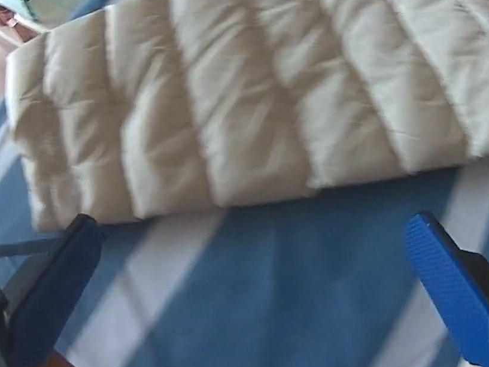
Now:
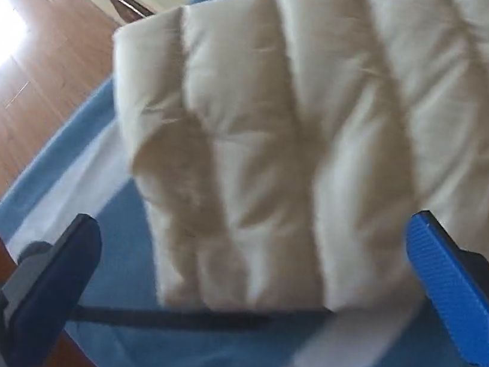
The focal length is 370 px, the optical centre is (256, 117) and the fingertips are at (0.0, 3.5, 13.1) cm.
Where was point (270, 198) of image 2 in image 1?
[93, 141]
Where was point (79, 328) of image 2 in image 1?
out of view
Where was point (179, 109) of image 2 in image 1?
[39, 95]
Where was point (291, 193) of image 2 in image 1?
[106, 137]
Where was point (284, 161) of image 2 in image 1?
[101, 117]
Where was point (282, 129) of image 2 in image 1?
[100, 96]
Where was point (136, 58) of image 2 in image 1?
[17, 69]
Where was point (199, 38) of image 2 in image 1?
[54, 48]
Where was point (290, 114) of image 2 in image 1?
[106, 86]
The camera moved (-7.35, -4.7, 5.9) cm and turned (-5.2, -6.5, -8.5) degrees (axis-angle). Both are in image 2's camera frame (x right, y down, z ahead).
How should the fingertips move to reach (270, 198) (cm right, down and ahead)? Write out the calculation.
Match in image 1: (93, 141)
Lens distortion: too large to triangulate
Depth by eye ~ 14.0 cm
Right of the camera = (x - centre x) * depth / focal length = (270 - 256) * 14.0 / 370 = 0.5 cm
Down from the camera = (y - centre y) * depth / focal length = (198 - 117) * 14.0 / 370 = 3.1 cm
Offset = (right, down, depth) - fingertips = (0.5, 3.1, 14.0) - (0.0, 3.5, 13.1) = (0.5, -0.4, 0.9) cm
Would the fingertips close on that exact spot? maybe
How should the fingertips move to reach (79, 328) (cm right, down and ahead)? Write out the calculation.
Match in image 1: out of view, so can't triangulate
Depth by eye ~ 13.9 cm
Right of the camera ~ -8.4 cm
Down from the camera ~ 10.0 cm
Offset = (right, down, depth) - fingertips = (-8.4, 10.0, 13.9) - (0.0, 3.5, 13.1) = (-8.4, 6.5, 0.8) cm
Would the fingertips close on that exact spot? no
